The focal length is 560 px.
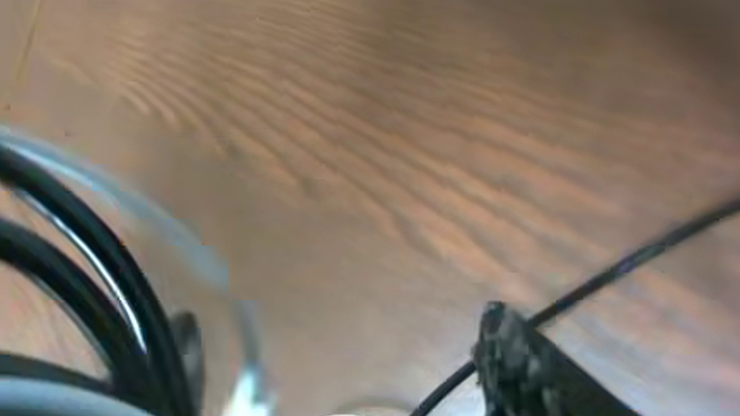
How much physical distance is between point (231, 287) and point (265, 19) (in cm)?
19.7

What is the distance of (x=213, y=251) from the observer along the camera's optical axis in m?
0.399

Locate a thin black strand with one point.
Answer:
[679, 229]

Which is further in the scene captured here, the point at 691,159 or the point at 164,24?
the point at 164,24

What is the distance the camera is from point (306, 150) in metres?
0.353

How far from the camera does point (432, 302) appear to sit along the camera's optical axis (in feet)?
0.914

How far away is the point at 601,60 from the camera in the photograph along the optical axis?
9.52 inches

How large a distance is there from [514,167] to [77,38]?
60.9 centimetres

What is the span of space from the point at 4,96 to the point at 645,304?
896 millimetres

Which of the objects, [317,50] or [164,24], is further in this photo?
[164,24]

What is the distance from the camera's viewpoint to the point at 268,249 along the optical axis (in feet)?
1.188

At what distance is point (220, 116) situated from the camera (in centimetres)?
42.0

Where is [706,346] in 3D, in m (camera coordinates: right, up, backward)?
(0.118, -0.049, -0.206)

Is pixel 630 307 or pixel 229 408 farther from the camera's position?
pixel 229 408

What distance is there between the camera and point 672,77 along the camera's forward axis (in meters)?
0.223

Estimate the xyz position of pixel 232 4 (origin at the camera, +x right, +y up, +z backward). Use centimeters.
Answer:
(-11.2, 16.6, -43.4)

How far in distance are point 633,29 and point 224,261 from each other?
28.8cm

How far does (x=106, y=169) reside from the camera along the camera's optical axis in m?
0.537
